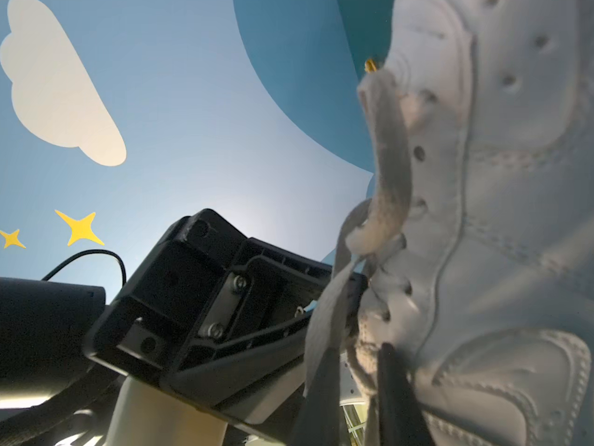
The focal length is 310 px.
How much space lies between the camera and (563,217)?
0.177 feet

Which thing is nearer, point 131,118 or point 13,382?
point 13,382

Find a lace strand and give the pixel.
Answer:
[386,158]

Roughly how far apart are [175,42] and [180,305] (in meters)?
0.63

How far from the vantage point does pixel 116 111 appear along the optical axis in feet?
2.29

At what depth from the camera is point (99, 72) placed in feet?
2.19

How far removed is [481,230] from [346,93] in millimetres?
641

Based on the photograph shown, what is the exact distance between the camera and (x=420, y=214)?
73mm

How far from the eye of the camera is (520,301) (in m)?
0.07

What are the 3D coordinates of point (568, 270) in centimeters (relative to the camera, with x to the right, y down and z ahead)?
(5.8, 1.0, 6.0)

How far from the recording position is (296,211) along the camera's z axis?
0.78 metres

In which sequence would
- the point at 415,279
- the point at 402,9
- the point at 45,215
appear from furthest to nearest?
the point at 45,215 → the point at 415,279 → the point at 402,9

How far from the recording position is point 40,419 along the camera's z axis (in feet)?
0.65

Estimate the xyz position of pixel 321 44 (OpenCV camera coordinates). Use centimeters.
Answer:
(5.0, -34.2, 60.5)

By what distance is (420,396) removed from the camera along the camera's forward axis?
9.0 centimetres

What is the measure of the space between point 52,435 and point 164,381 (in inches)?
5.48

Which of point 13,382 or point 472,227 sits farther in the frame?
point 13,382

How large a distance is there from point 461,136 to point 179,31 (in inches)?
27.85
